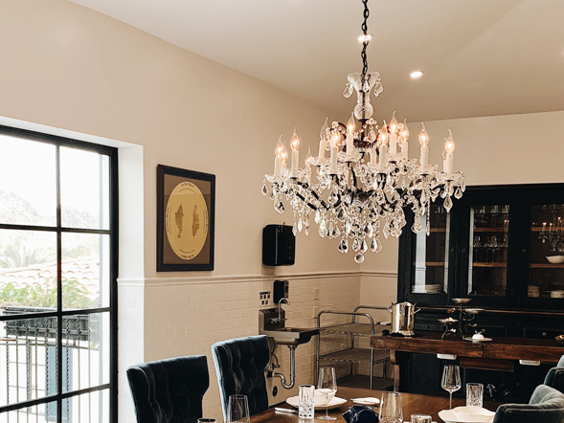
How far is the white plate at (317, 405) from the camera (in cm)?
321.3
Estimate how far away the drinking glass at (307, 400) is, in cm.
304.1
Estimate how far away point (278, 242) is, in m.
6.039
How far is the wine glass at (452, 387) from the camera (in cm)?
308.8
